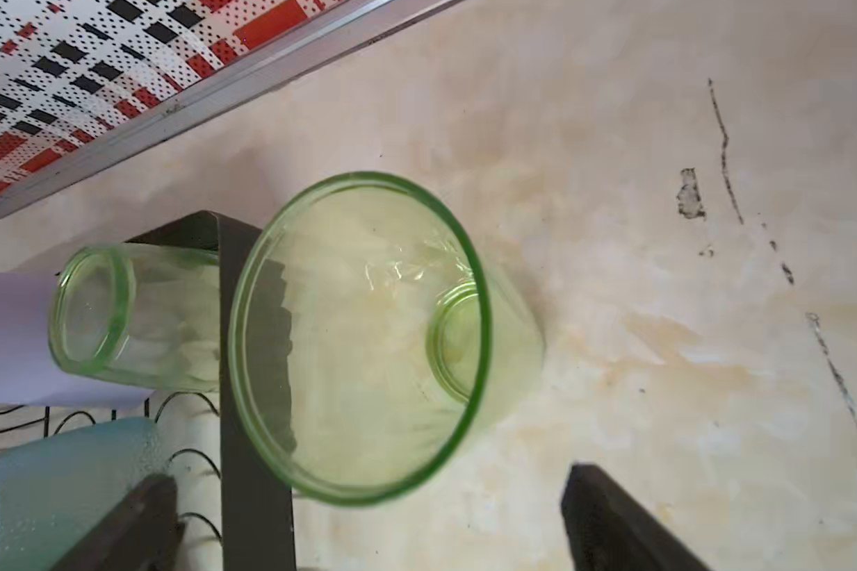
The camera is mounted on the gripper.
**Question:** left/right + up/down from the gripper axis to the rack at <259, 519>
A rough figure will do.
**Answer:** left: 0.06 metres; down: 0.14 metres

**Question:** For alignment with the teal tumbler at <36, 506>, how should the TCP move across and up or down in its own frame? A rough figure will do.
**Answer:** left: 0.18 metres; down: 0.14 metres

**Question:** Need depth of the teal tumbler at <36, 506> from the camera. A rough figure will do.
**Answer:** 0.25 metres

